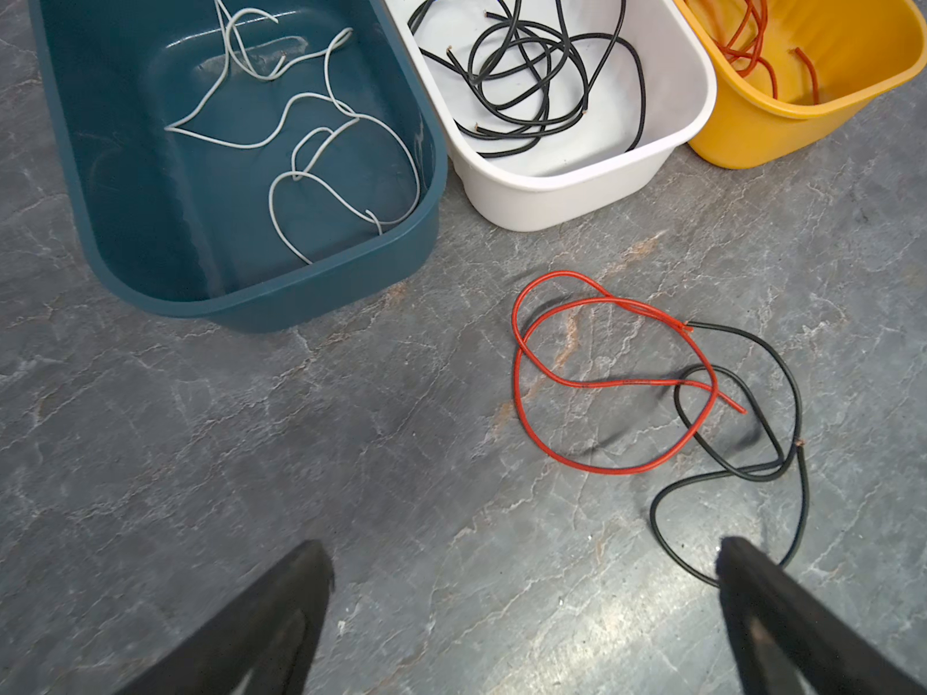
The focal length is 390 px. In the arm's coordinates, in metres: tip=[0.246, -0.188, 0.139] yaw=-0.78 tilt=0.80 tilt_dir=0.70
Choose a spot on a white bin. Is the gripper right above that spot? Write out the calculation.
White bin: pixel (529, 191)
Going straight down, the gripper lands at: (489, 522)
Offset right in the image ≈ 0.016 m
Offset up in the image ≈ 0.152 m
Image right, in the arm's axes = (cos(yaw), sin(yaw)) = (cos(-0.78), sin(-0.78)) = (0.711, -0.703)
Image up, in the arm's axes = (-sin(yaw), cos(yaw)) = (0.703, 0.711)
Move = offset right × image right + offset up × image up = 0.016 × (0.711, -0.703) + 0.152 × (0.703, 0.711) = (0.118, 0.097) m
New position = tip + move = (0.246, -0.188) + (0.118, 0.097) = (0.364, -0.091) m
Length of the move = √(0.118² + 0.097²) = 0.153 m
Lined up (within 0.02 m)? 0.153 ≥ 0.02, so no
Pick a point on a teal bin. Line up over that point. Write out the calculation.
Teal bin: pixel (186, 249)
Going straight down, the gripper lands at: (489, 522)
Offset right in the image ≈ -0.179 m
Offset up in the image ≈ 0.141 m
Image right, in the arm's axes = (cos(yaw), sin(yaw)) = (cos(-0.78), sin(-0.78)) = (0.711, -0.703)
Image up, in the arm's axes = (-sin(yaw), cos(yaw)) = (0.703, 0.711)
Move = offset right × image right + offset up × image up = -0.179 × (0.711, -0.703) + 0.141 × (0.703, 0.711) = (-0.028, 0.226) m
New position = tip + move = (0.246, -0.188) + (-0.028, 0.226) = (0.218, 0.038) m
Length of the move = √((-0.028)² + 0.226²) = 0.228 m
Lined up before the move (within 0.02 m)? 0.228 ≥ 0.02, so no
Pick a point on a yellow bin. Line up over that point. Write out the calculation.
Yellow bin: pixel (865, 39)
Going straight down, the gripper lands at: (489, 522)
Offset right in the image ≈ 0.270 m
Offset up in the image ≈ 0.306 m
Image right, in the arm's axes = (cos(yaw), sin(yaw)) = (cos(-0.78), sin(-0.78)) = (0.711, -0.703)
Image up, in the arm's axes = (-sin(yaw), cos(yaw)) = (0.703, 0.711)
Move = offset right × image right + offset up × image up = 0.270 × (0.711, -0.703) + 0.306 × (0.703, 0.711) = (0.407, 0.028) m
New position = tip + move = (0.246, -0.188) + (0.407, 0.028) = (0.653, -0.160) m
Length of the move = √(0.407² + 0.028²) = 0.408 m
Lined up before the move (within 0.02 m)? 0.408 ≥ 0.02, so no
